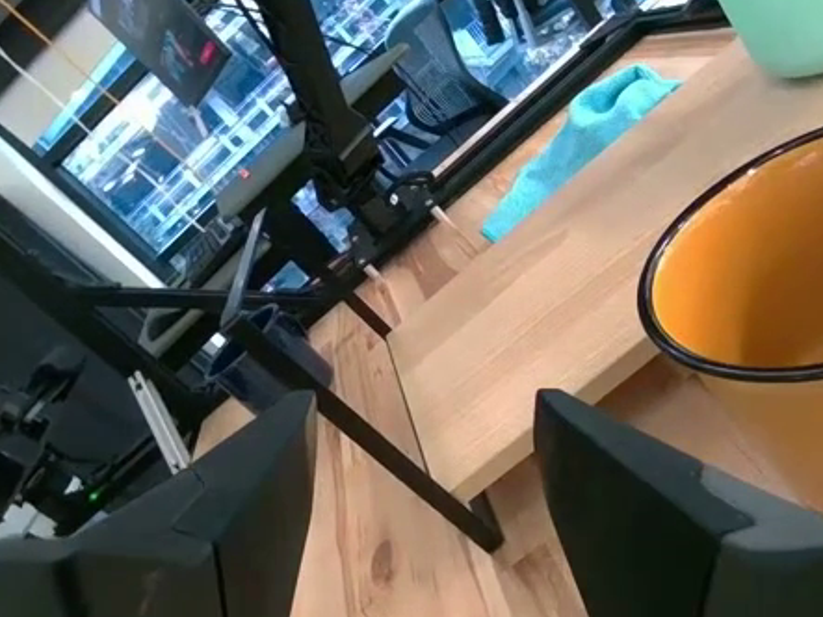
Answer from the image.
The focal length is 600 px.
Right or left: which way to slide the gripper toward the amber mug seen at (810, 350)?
right
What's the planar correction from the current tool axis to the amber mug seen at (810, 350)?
right 0.163m / down 0.042m
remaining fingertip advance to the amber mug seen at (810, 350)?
0.123m
